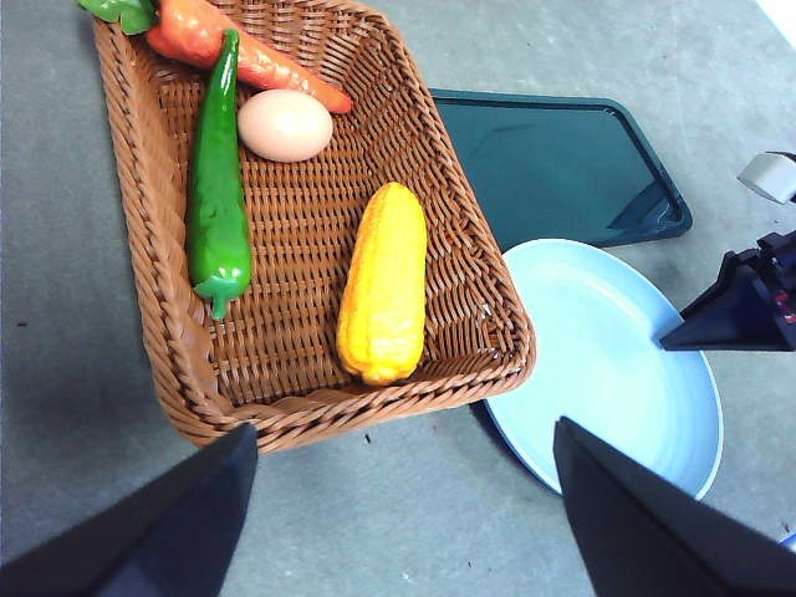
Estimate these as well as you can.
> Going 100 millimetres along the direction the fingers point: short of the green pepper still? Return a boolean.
True
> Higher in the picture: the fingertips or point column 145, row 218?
Point column 145, row 218.
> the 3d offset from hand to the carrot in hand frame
Left by 89 millimetres, then up by 83 millimetres, then forward by 294 millimetres.
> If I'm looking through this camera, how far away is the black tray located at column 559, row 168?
514 millimetres.
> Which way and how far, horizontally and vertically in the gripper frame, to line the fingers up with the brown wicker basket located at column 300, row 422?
Left by 47 millimetres, then down by 64 millimetres.
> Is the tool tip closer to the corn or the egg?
The corn.
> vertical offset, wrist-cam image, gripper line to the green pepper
Up by 19 millimetres.
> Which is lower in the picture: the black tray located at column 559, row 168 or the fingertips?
The fingertips.
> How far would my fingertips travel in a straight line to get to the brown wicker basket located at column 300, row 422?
132 millimetres.
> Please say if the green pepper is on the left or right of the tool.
Left.
